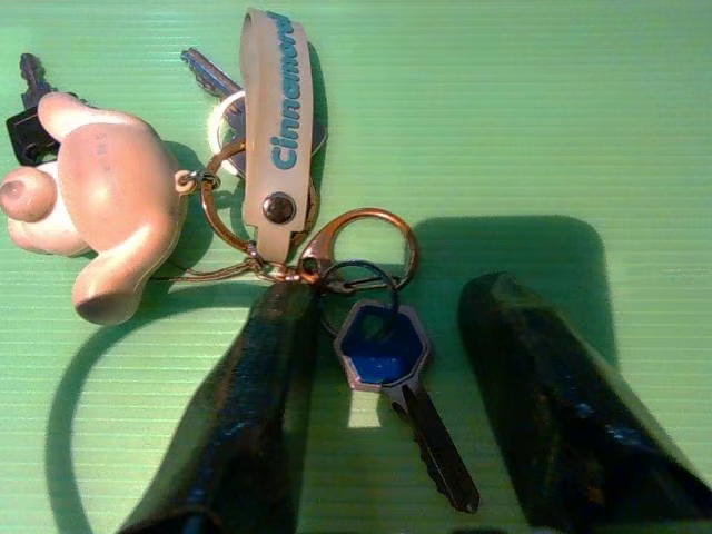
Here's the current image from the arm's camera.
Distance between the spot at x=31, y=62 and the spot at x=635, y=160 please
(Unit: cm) The distance separating the spot at x=31, y=62 and the spot at x=635, y=160 is roughly 16.6 cm.
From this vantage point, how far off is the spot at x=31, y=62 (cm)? The spot at x=31, y=62 lies at roughly 12.4 cm from the camera.
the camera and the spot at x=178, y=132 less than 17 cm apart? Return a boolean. true
